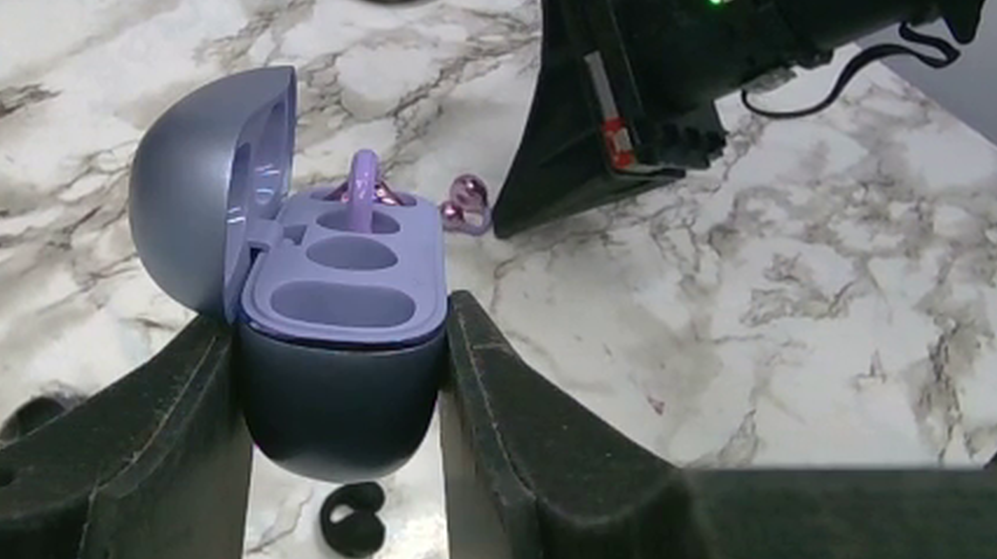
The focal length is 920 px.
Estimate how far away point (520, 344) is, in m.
0.39
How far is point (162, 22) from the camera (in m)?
0.48
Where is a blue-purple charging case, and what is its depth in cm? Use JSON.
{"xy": [338, 309], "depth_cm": 12.4}
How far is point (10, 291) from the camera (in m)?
0.34
